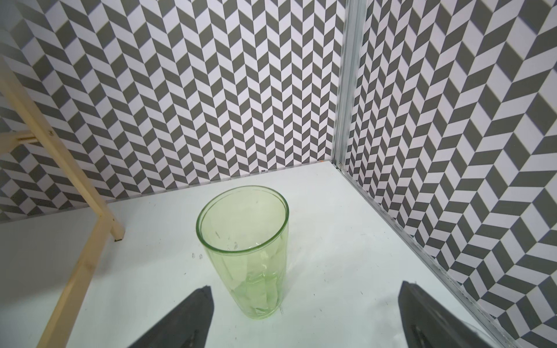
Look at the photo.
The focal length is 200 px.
- Let me know the depth of the green tumbler seen at <244, 250>. (in cm) Roughly is fine.
- ~15 centimeters
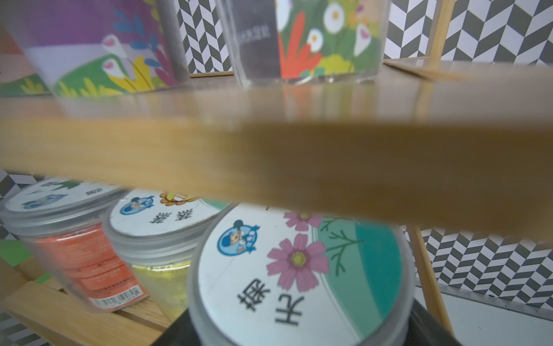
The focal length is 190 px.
- Let me know the depth of the surface at <500, 330>. (in cm) Roughly is fine.
- ~40 centimeters
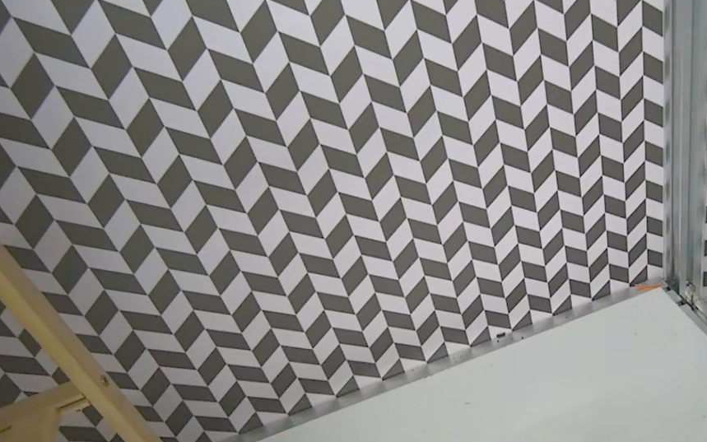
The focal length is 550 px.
- Let me know the depth of the surface at <146, 17>. (in cm) Roughly is fine.
- ~46 centimeters
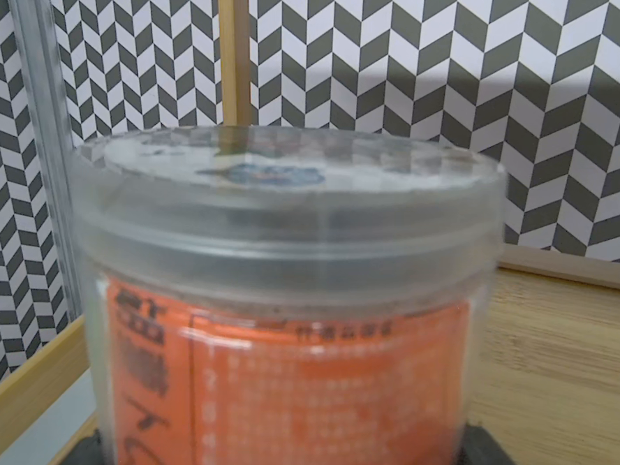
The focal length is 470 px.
- Let me know the depth of the surface at <502, 88>. (in cm) Roughly is fine.
- ~38 centimeters
